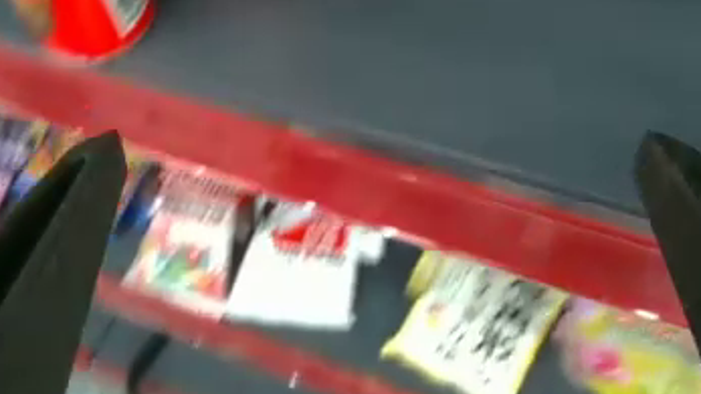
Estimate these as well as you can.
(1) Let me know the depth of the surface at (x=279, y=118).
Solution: 31.2cm
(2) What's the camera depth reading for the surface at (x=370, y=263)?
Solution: 72.5cm
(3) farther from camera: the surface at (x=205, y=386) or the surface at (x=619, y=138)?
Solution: the surface at (x=205, y=386)
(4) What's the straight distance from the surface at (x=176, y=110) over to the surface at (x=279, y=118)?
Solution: 5.7cm
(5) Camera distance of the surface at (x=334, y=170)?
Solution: 30.6cm
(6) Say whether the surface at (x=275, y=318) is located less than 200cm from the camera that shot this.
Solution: yes
